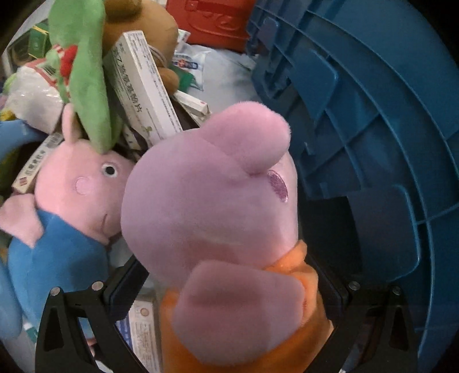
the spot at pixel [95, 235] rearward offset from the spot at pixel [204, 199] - 3.2cm
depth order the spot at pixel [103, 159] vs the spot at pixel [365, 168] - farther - the spot at pixel [103, 159]
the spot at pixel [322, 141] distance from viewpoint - 10.9cm
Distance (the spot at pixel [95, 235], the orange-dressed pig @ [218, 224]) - 10.0cm
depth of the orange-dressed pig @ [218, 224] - 6.9cm
